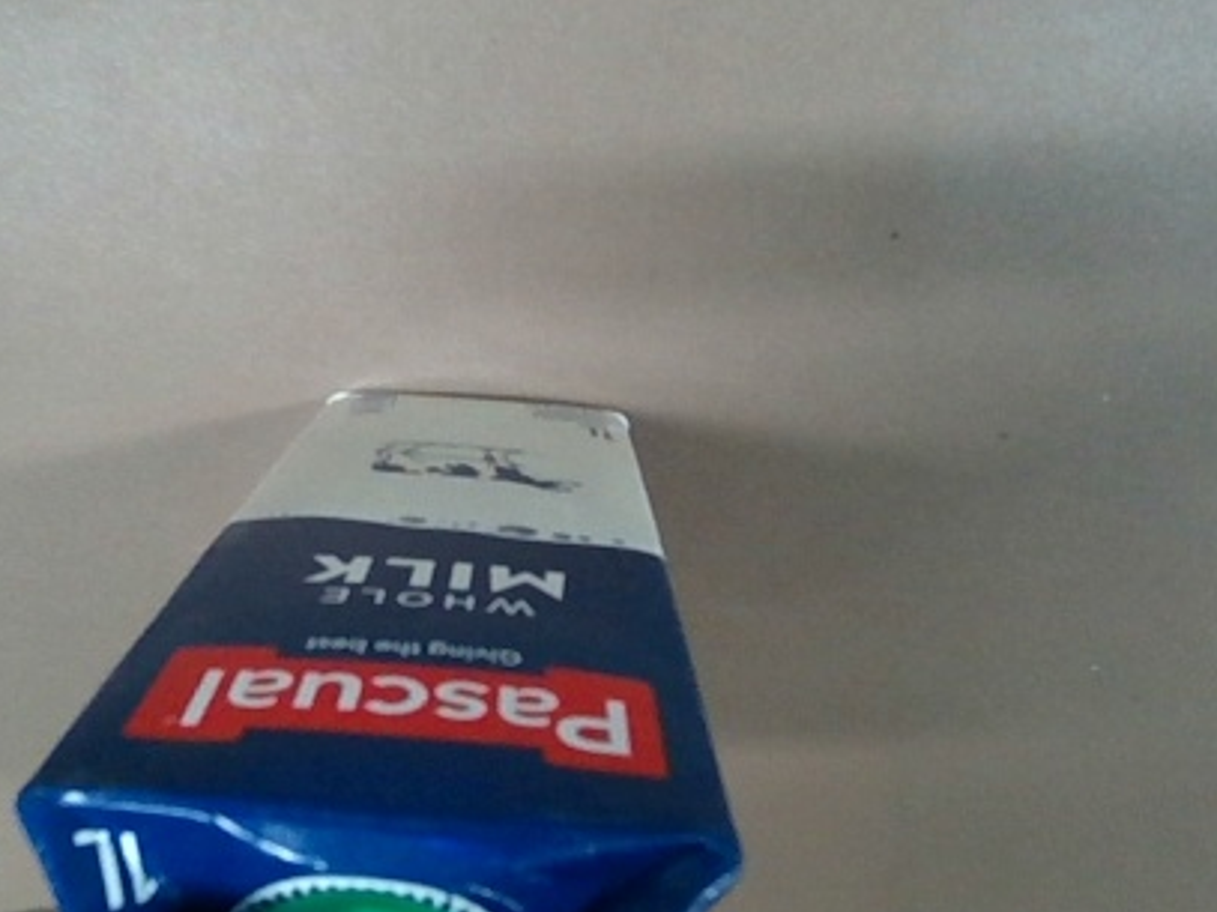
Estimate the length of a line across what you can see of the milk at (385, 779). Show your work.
True span ≈ 7.4 cm
Edges: (42, 871), (698, 696)
Apparent span = √((698 − 42)² + (871 − 696)²) = 679 px
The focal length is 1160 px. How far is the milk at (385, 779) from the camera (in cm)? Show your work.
Distance = focal length × true span / apparent span = 1160 × 7.4 / 679 = 12.6 cm
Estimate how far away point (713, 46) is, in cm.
27.0
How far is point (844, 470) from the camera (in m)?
0.296
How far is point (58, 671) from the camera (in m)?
0.317
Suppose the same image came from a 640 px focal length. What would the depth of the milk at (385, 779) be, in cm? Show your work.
Distance = focal length × true span / apparent span = 640 × 7.4 / 679 = 7.0 cm
